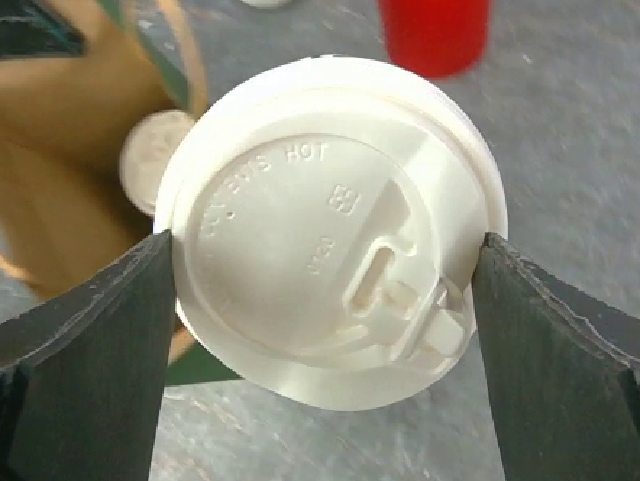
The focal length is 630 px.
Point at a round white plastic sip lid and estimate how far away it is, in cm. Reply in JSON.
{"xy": [333, 199], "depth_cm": 14.3}
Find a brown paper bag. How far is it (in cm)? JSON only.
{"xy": [35, 116], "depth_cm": 41.8}
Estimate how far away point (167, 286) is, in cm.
13.3
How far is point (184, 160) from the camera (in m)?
0.14
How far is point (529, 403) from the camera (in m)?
0.11
